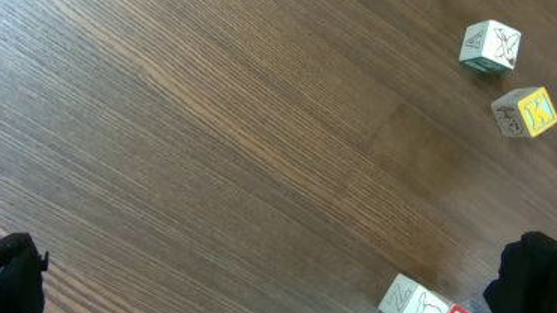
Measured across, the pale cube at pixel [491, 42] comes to 4.0 centimetres.
